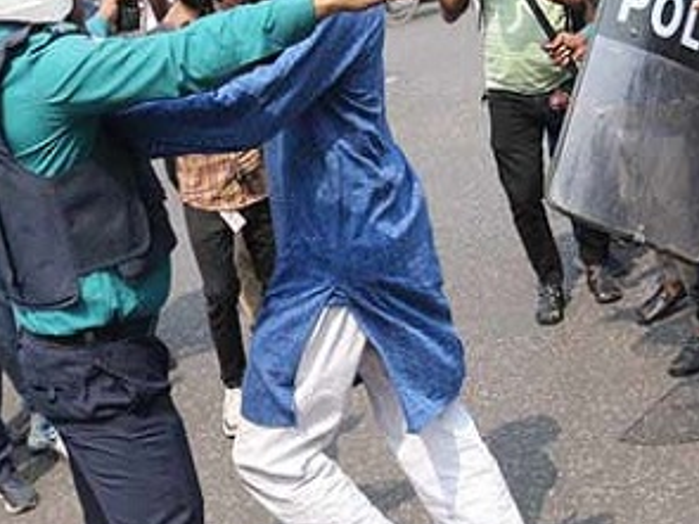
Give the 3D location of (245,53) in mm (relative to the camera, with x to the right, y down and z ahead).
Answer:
(-189, -377, 2387)

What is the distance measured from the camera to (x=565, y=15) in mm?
5197

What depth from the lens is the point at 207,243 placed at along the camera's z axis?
4.75 metres

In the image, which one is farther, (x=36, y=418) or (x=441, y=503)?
(x=36, y=418)

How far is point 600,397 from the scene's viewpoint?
447 centimetres

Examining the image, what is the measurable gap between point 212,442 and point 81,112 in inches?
99.3

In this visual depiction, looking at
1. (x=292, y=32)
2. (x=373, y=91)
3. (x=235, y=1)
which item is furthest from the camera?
(x=235, y=1)

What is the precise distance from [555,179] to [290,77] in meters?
1.25

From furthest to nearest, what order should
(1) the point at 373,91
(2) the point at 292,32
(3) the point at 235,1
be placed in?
(3) the point at 235,1
(1) the point at 373,91
(2) the point at 292,32

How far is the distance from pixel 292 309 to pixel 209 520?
1461 millimetres

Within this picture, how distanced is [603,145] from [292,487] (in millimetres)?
1333

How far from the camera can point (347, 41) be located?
2685 millimetres

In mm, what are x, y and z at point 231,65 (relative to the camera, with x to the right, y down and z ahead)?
(-216, -359, 2406)

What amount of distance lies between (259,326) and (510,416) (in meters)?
1.68

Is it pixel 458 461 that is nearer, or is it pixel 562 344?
pixel 458 461

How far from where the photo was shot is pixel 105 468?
270cm

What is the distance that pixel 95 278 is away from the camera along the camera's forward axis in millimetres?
2643

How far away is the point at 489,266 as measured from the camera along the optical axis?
6137mm

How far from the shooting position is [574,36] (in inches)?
180

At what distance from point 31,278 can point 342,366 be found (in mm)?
720

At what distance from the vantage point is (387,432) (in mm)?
3143

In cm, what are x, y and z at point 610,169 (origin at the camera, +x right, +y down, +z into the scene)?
(70, -25, 366)
